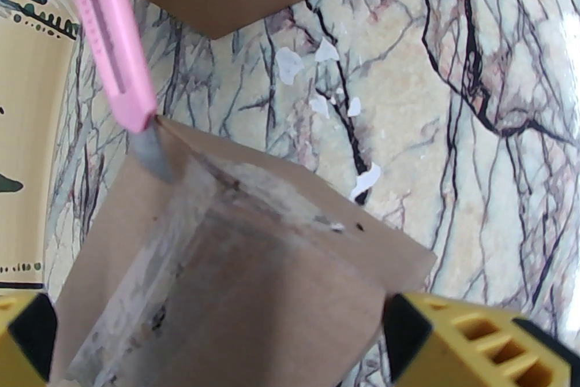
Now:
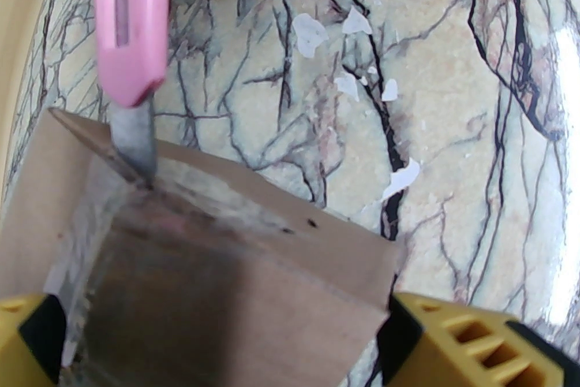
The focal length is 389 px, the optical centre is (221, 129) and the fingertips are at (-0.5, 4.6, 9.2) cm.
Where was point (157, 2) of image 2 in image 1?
[136, 59]
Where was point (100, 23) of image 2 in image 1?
[103, 77]
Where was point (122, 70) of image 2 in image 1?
[127, 109]
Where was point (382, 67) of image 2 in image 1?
[347, 88]
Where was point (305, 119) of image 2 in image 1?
[287, 136]
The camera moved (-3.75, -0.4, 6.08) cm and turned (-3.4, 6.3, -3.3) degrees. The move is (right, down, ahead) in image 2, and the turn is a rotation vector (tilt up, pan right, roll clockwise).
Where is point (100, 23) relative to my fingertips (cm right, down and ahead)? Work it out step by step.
In image 1: (103, 77)
Lens distortion: small
With the camera's turn undone = (103, 77) rotated by (3.4, -6.3, 3.3) degrees = (57, 42)
Shift in x = 57 - 100 = -43 px
Pixels from centre = 57 - 221 = -164 px
Depth = (focal length · move right - pixels from centre · move ahead) / shift = (389 · (-3.75) - (-164) · 6.08) / (-43) = (-1458.75 - (-997.12)) / (-43) = -461.63 / (-43) = 10.7 cm
Right of the camera ≈ -3.6 cm
Down from the camera ≈ -3.1 cm
Offset = (right, down, depth) - fingertips = (-3.6, -3.1, 10.7) - (-0.5, 4.6, 9.2) = (-3.1, -7.7, 1.5) cm
Between the fingers? no
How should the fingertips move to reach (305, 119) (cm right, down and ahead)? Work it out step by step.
In image 1: (287, 136)
Lens distortion: small
With the camera's turn undone = (287, 136) rotated by (3.4, -6.3, 3.3) degrees = (244, 115)
Shift in x = 244 - 305 = -61 px
Pixels from centre = 244 - 221 = 23 px
Depth = (focal length · move right - pixels from centre · move ahead) / shift = (389 · (-3.75) - 23 · 6.08) / (-61) = (-1458.75 - 139.84) / (-61) = -1598.59 / (-61) = 26.2 cm
Right of the camera ≈ 5.8 cm
Down from the camera ≈ -0.6 cm
Offset = (right, down, depth) - fingertips = (5.8, -0.6, 26.2) - (-0.5, 4.6, 9.2) = (6.3, -5.2, 17.0) cm
Between the fingers? no
